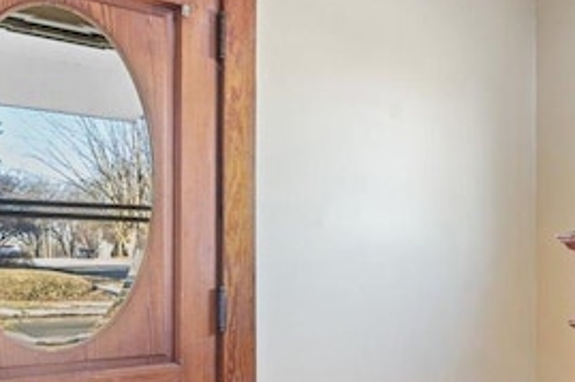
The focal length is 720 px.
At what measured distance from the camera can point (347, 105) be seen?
2.58 m

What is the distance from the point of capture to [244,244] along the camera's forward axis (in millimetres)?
2309

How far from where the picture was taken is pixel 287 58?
2475 mm

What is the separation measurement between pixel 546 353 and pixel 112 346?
1.78 metres

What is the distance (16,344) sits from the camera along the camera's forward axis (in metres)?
2.02

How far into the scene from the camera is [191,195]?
2.26 m

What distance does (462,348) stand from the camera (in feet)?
9.02

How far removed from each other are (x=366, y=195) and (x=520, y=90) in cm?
96

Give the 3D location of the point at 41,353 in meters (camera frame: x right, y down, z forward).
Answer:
(-0.64, 0.44, 2.04)

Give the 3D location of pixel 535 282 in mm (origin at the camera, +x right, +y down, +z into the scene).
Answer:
(1073, 392, 2972)

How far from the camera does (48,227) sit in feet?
6.84

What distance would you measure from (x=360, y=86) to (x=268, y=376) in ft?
3.48

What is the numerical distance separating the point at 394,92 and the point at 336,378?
1.07 m

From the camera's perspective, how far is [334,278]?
97.8 inches

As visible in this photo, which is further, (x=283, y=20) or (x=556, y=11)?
(x=556, y=11)

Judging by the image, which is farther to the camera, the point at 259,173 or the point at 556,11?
the point at 556,11

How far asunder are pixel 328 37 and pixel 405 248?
0.79 metres

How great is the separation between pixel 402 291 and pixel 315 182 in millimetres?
534

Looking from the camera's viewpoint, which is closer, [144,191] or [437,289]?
[144,191]

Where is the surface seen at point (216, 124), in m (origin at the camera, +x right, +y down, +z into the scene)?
(-0.20, -0.19, 2.32)

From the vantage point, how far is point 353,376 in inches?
97.7
